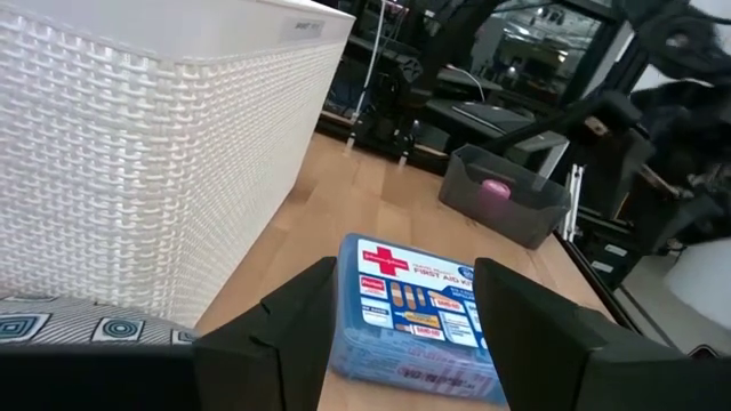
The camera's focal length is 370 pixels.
Which is it for the blue first-aid box at column 409, row 341 to reach the grey speckled cloth at column 41, row 320: farther from the camera, or closer to it?
Answer:
closer
Is the blue first-aid box at column 409, row 341 to the left or right of the grey speckled cloth at column 41, row 320 in the image?
Answer:
right
